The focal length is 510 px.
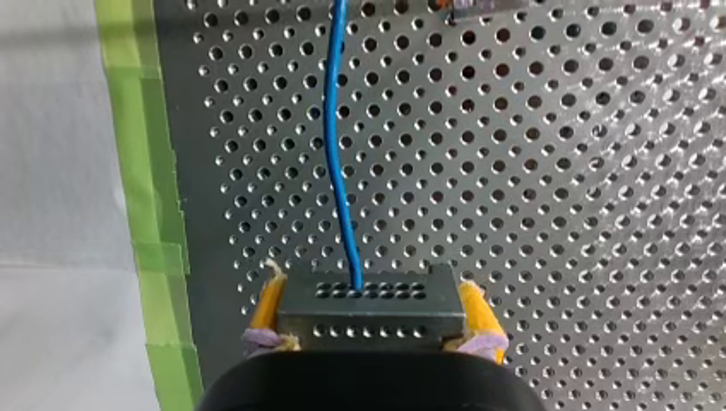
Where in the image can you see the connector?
[368,309]

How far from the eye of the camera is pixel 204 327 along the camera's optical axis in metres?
0.418

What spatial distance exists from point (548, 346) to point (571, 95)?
0.607 ft

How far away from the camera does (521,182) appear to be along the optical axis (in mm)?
342

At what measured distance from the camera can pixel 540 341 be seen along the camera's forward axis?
0.384 m

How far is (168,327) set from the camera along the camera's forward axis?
422 mm

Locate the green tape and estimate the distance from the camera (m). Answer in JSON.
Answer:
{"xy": [142, 172], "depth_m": 0.374}

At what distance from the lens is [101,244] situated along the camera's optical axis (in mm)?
404

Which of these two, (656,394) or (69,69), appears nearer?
(69,69)

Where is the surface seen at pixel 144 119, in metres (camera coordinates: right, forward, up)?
(-0.153, 0.359, 0.070)

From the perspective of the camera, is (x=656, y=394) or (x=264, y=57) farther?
(x=656, y=394)

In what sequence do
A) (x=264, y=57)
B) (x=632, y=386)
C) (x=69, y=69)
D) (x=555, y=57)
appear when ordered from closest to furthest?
(x=555, y=57), (x=264, y=57), (x=69, y=69), (x=632, y=386)

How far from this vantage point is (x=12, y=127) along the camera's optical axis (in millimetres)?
382

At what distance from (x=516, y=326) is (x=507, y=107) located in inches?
6.35

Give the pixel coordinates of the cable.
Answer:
(333, 144)

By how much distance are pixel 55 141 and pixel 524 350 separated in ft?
1.251

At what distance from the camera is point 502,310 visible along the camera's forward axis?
1.242 ft

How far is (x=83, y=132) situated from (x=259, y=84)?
140 millimetres

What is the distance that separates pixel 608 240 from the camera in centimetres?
34.9

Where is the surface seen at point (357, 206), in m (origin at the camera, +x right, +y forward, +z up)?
(-0.006, 0.363, 0.010)
